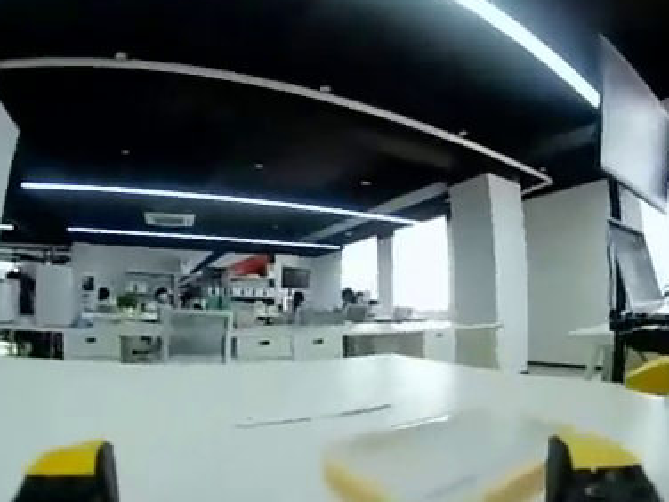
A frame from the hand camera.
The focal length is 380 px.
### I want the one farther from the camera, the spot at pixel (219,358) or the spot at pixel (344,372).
the spot at pixel (219,358)

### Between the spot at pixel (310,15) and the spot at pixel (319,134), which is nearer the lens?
the spot at pixel (310,15)

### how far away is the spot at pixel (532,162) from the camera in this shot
4.44 meters

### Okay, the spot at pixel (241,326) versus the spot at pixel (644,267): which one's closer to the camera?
the spot at pixel (644,267)

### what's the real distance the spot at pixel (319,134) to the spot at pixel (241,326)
2.12 meters

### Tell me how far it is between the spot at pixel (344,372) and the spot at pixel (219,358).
1.48 meters

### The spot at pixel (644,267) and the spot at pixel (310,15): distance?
2.42 meters

